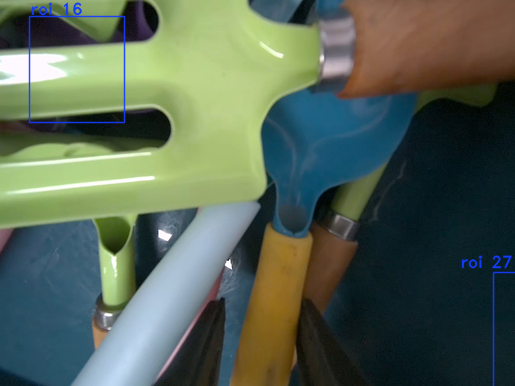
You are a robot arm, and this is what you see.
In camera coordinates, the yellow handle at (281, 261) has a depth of 3 in.
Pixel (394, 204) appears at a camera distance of 4 in.
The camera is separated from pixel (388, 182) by 4 in.
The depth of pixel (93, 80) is 2 in.
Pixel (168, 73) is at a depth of 2 in.
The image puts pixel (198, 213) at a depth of 3 in.
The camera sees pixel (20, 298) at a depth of 5 in.
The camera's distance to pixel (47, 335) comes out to 5 in.
